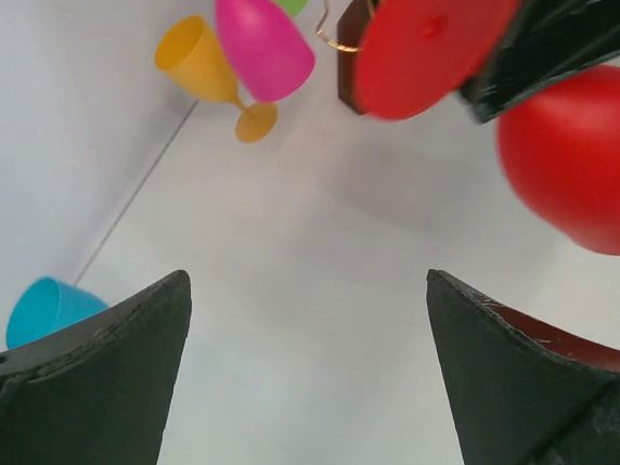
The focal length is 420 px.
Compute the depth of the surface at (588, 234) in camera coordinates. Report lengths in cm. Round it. roughly 20 cm
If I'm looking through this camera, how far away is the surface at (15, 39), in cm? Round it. roughly 54 cm
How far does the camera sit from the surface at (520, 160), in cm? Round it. roughly 19 cm
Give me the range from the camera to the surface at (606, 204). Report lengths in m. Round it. roughly 0.18 m
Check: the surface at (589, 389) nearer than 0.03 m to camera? nope
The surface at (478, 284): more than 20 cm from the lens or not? yep
